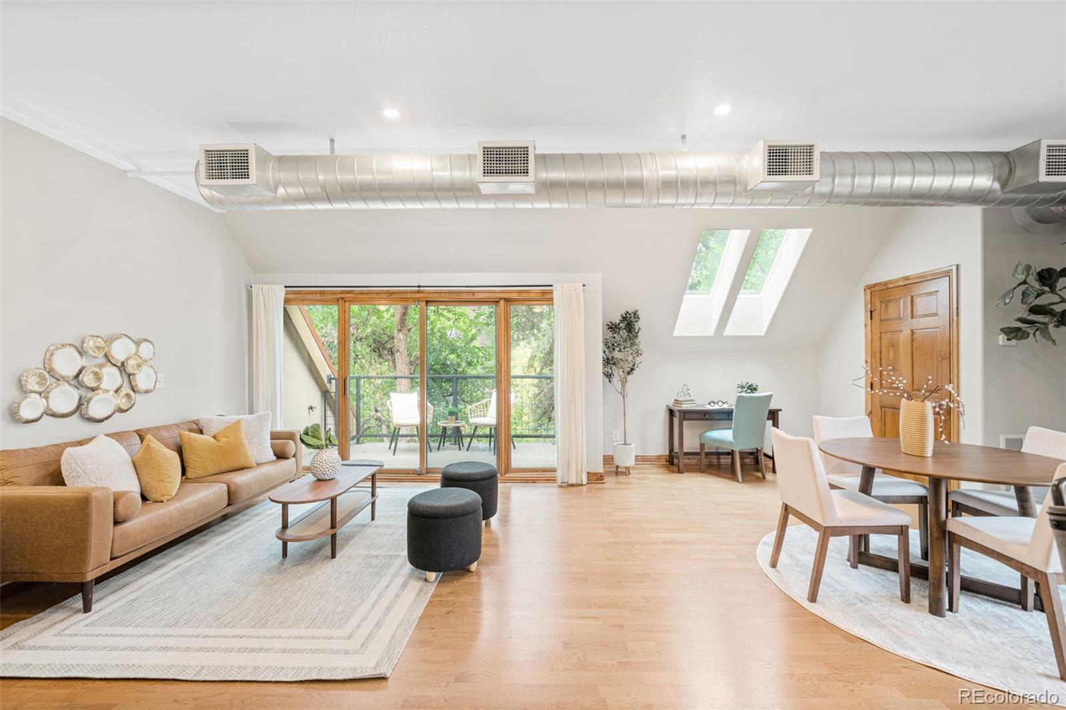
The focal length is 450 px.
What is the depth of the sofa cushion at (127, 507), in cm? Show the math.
Edges: (122, 490), (122, 522)
Real span ≈ 19.5 cm
Span in the image = 522 − 490 = 32 px
Depth = focal length × real span / span in the image = 450 × 19.5 / 32 = 274.2 cm
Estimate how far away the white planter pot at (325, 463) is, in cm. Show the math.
Edges: (325, 447), (325, 480)
Real span ≈ 25.8 cm
Span in the image = 480 − 447 = 33 px
Depth = focal length × real span / span in the image = 450 × 25.8 / 33 = 351.8 cm
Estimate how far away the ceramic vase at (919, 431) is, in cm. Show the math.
Edges: (917, 400), (915, 456)
Real span ≈ 34.3 cm
Span in the image = √((917 − 915)² + (456 − 400)²) = 56 px
Depth = focal length × real span / span in the image = 450 × 34.3 / 56 = 275.6 cm
